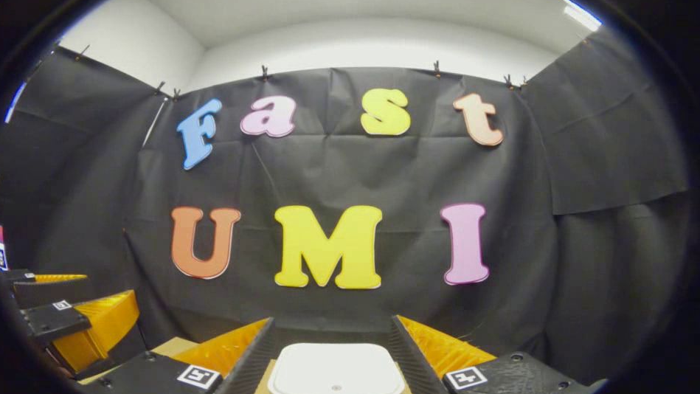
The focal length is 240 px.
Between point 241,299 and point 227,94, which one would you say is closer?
point 241,299

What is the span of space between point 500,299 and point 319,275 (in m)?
0.650

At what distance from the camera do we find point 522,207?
2.256ft

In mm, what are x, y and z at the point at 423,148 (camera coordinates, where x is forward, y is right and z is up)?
(811, 265, 202)

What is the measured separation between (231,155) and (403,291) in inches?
32.11

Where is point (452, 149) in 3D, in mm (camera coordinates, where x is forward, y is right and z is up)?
(785, 374, 203)

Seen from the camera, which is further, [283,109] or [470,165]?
[283,109]

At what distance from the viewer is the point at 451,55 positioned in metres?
1.081

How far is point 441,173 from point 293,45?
1472 millimetres

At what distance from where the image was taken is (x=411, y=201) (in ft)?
2.478

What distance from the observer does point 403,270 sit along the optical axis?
2.255ft

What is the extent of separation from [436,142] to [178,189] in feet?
3.342

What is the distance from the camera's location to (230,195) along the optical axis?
0.763m

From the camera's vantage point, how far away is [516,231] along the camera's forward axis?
0.671 m

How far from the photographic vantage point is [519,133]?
2.496 feet

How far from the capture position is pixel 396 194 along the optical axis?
76.5 centimetres

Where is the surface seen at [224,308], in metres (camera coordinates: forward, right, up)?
(0.637, -0.432, -0.430)

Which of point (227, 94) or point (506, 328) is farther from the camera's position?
point (227, 94)

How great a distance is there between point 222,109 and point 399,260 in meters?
1.001

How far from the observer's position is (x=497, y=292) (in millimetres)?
634

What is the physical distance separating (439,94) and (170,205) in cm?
124.2
